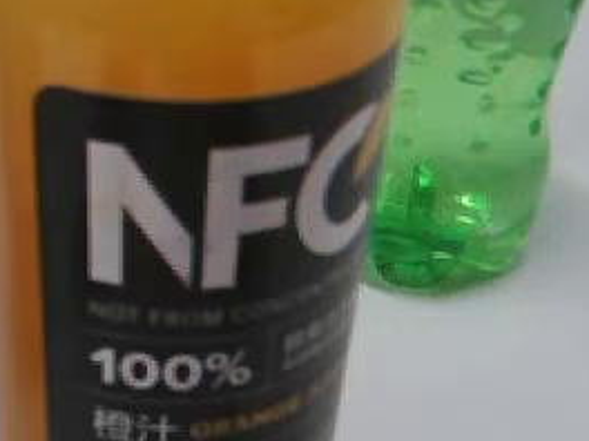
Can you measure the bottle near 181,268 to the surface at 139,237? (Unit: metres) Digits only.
0.006

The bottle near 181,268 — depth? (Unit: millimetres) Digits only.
123

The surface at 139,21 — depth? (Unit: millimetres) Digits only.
109

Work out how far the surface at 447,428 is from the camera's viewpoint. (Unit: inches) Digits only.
9.6

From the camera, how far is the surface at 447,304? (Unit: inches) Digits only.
11.1

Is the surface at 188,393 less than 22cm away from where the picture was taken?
Yes

